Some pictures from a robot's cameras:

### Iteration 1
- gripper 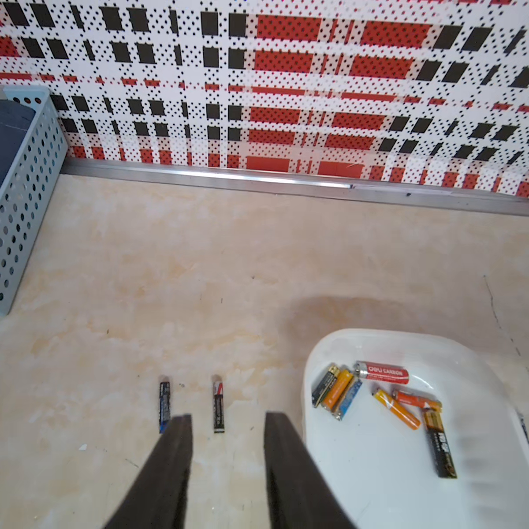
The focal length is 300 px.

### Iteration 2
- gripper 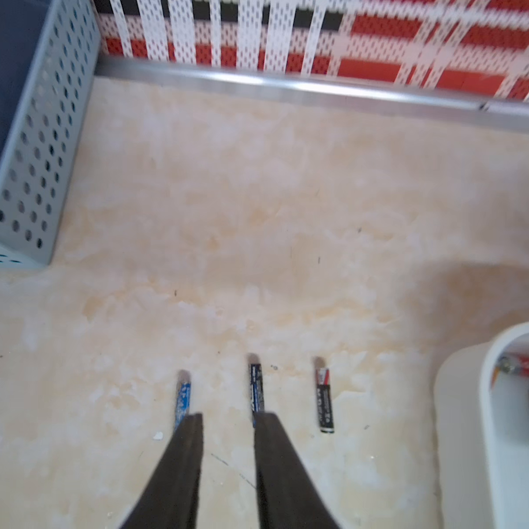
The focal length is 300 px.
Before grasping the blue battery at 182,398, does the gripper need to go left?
Yes
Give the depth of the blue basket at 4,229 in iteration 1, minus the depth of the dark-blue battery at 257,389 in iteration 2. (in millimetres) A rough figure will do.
98
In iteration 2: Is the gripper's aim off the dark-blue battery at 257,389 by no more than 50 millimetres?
No
